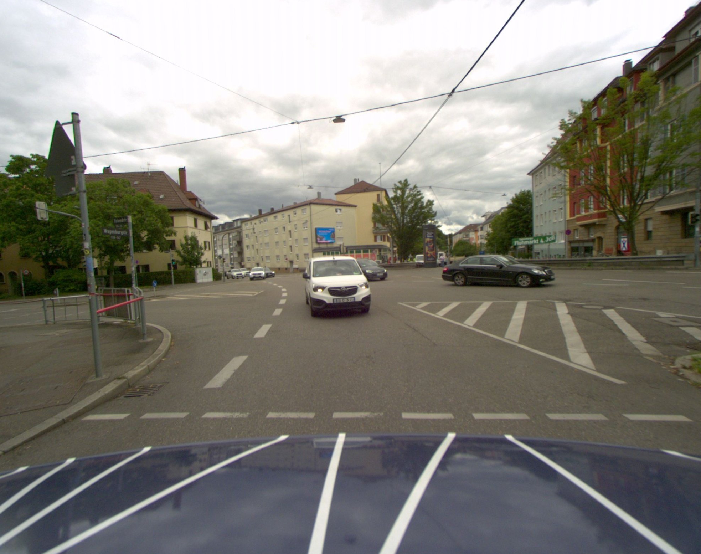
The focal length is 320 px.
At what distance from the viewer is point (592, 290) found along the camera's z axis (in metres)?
13.0

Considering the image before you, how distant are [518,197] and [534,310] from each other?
199ft

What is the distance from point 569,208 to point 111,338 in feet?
163

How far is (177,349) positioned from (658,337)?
32.2 ft

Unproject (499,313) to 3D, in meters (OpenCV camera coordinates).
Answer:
(4.28, 1.04, 9.48)

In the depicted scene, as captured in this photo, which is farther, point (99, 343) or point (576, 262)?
point (576, 262)

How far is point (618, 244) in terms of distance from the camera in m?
32.3

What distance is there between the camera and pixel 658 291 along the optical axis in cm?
1163

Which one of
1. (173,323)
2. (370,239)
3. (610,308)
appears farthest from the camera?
(370,239)

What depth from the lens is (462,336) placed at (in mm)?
7094

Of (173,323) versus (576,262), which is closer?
(173,323)

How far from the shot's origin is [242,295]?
61.1 feet

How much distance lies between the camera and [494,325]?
791 centimetres

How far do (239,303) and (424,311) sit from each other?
914cm

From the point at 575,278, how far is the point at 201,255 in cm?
3596

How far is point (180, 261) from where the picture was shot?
131ft

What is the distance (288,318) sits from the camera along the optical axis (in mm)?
10428

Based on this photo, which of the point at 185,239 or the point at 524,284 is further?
the point at 185,239

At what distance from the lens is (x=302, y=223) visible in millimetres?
60958

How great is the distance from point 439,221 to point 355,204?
92.0 feet

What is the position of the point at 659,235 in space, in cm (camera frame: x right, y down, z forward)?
(2439, -333, 2622)

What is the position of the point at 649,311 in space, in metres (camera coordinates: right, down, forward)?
(7.73, 0.87, 8.63)

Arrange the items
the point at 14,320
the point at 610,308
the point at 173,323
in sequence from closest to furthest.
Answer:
the point at 610,308 < the point at 173,323 < the point at 14,320
